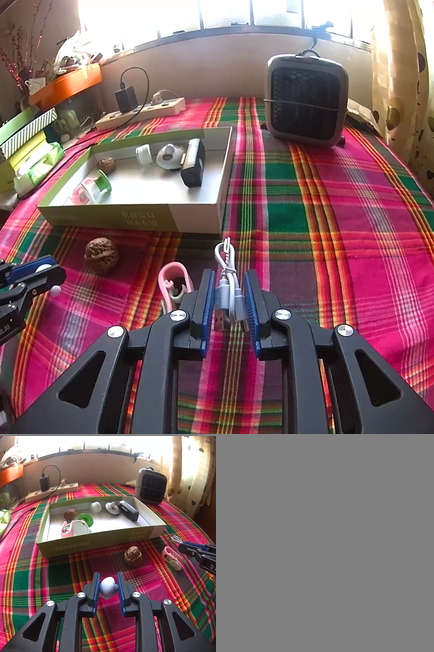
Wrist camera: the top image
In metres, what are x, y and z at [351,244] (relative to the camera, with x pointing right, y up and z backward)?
(0.117, -0.023, -0.151)

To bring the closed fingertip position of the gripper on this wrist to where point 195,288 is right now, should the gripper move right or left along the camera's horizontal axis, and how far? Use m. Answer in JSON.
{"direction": "left", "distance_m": 0.024}

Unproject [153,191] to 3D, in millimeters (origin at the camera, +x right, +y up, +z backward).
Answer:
(-73, 29, -228)

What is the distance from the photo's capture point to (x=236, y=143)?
0.951 ft

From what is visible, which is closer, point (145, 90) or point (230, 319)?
point (230, 319)

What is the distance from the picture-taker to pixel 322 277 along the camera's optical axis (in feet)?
0.445

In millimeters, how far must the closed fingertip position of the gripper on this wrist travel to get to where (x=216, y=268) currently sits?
28

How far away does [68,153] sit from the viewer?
0.403 metres

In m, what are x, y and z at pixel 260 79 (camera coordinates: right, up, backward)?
(0.115, 0.383, -0.467)

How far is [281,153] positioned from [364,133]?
8.99 inches

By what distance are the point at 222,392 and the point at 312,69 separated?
331 mm

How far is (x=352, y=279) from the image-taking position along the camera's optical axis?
129 millimetres

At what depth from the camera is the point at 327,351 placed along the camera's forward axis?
2.29 inches

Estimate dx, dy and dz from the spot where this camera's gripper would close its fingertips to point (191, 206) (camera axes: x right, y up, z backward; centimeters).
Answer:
(-2.6, 4.9, -2.6)

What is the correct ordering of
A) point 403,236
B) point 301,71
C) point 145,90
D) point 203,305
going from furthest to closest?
point 145,90
point 301,71
point 403,236
point 203,305

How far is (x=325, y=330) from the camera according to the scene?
6.7 cm

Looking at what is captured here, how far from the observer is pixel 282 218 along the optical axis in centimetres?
18.0

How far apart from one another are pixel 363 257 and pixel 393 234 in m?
0.056

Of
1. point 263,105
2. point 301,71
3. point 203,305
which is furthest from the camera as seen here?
point 263,105

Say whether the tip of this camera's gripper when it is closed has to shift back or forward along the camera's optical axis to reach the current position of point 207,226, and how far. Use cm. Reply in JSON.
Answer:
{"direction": "forward", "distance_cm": 4.1}

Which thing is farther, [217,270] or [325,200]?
[325,200]

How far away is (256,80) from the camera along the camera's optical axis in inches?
18.62

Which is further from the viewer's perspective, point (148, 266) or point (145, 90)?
point (145, 90)

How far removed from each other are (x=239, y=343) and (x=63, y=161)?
0.509 metres

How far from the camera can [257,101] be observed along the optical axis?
453 mm

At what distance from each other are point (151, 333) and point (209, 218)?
106 mm

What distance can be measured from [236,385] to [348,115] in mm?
541
